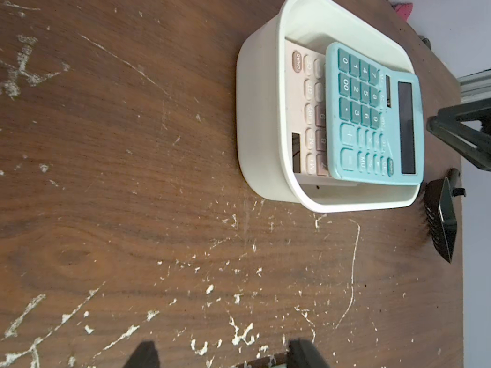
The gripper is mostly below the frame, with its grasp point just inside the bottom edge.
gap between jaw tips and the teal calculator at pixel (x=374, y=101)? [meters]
0.292 m
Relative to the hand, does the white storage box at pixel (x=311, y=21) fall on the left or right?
Right
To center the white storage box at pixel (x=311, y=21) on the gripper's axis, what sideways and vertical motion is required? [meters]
Right by 0.080 m and up by 0.078 m
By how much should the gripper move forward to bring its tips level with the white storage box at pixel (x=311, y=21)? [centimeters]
23.9 cm
